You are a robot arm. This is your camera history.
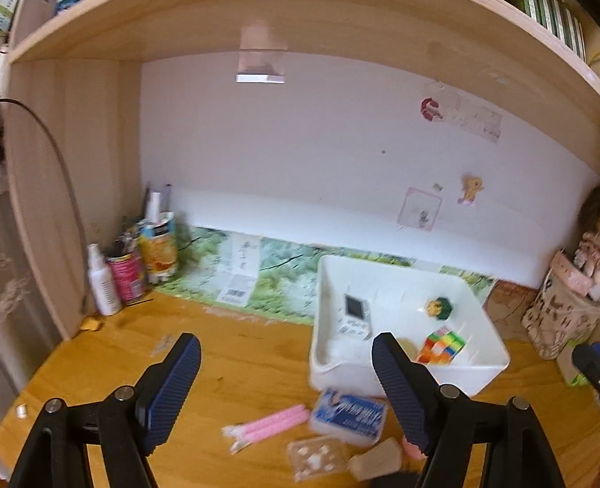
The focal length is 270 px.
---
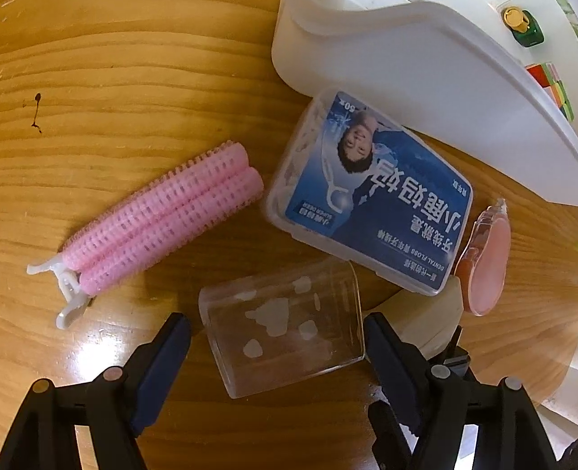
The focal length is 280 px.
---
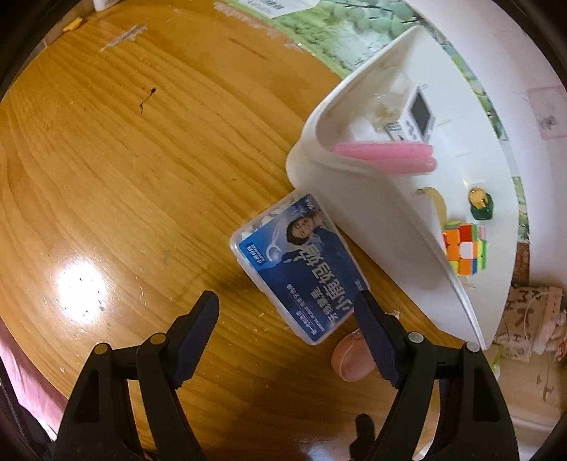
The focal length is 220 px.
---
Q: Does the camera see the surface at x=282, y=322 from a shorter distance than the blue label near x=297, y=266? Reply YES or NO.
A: NO
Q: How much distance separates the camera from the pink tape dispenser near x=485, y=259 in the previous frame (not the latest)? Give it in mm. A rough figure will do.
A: 141
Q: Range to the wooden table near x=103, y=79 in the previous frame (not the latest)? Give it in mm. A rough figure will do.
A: 96
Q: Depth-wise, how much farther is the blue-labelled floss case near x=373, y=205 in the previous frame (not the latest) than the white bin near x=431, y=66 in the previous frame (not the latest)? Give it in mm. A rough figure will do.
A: 30
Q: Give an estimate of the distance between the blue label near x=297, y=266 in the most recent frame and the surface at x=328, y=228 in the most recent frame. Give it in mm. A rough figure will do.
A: 30
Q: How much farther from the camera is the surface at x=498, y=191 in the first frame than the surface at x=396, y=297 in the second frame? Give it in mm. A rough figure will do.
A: 288
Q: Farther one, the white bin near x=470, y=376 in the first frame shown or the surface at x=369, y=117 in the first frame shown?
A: surface at x=369, y=117 in the first frame shown
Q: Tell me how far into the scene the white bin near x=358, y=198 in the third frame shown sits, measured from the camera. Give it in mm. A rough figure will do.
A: 106
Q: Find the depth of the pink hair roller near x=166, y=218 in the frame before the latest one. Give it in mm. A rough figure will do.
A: 91
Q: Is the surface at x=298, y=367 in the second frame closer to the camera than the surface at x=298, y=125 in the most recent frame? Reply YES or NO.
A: YES
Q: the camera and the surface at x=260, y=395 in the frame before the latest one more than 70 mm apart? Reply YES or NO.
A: YES
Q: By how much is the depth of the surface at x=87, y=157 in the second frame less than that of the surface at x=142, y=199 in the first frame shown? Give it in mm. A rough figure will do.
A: 409
